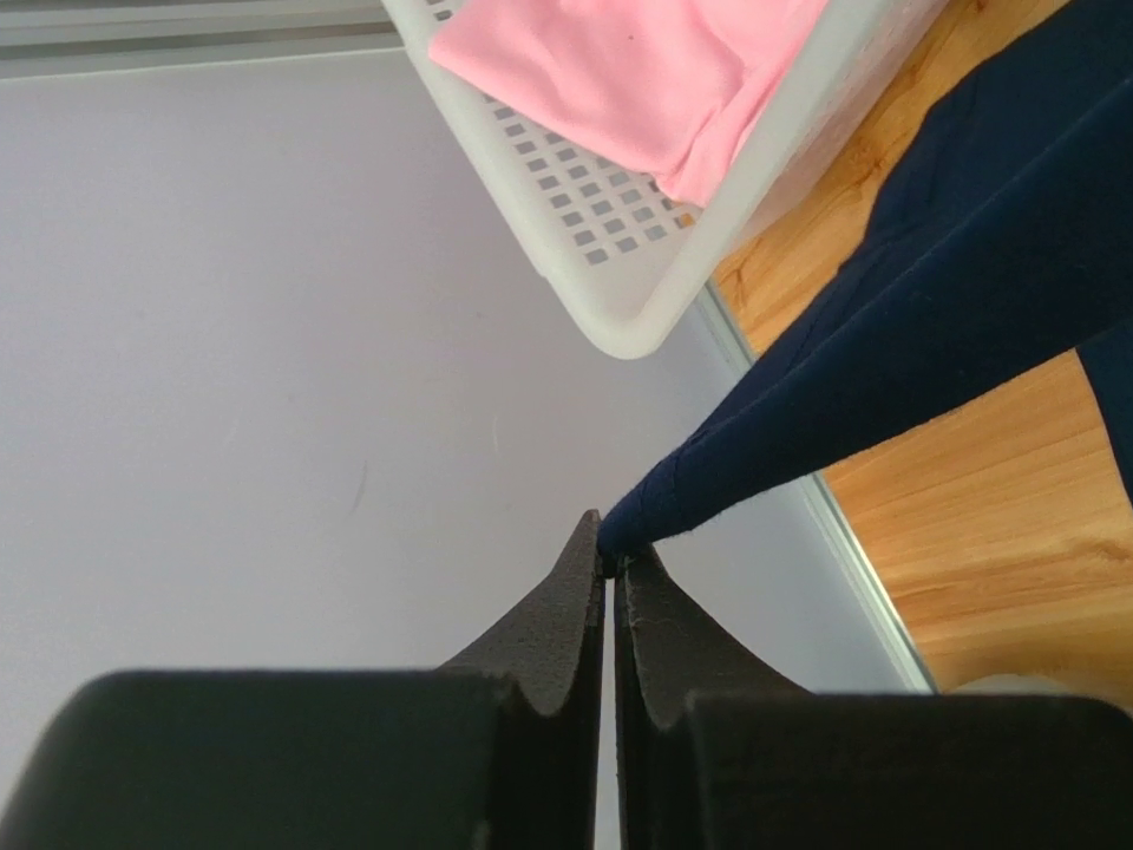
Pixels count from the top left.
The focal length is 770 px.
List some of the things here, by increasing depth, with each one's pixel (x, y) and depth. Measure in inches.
- white plastic basket: [624, 260], 12.2 in
- pink cloth: [670, 91], 12.3 in

